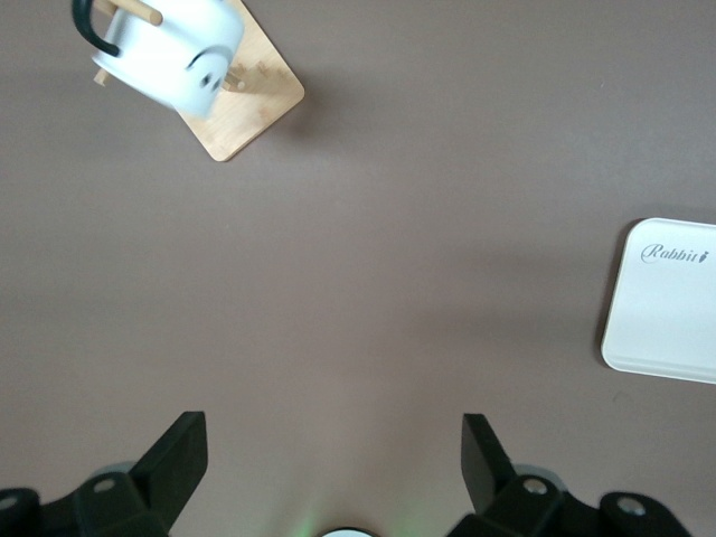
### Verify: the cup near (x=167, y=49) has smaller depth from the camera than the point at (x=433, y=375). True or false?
True

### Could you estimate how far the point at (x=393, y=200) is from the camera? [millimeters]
612 millimeters

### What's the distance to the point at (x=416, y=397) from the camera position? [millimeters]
661 millimeters

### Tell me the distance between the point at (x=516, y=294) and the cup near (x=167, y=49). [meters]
0.516 meters

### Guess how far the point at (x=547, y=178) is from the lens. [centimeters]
59.2 centimeters

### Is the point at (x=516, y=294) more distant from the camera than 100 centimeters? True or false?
False

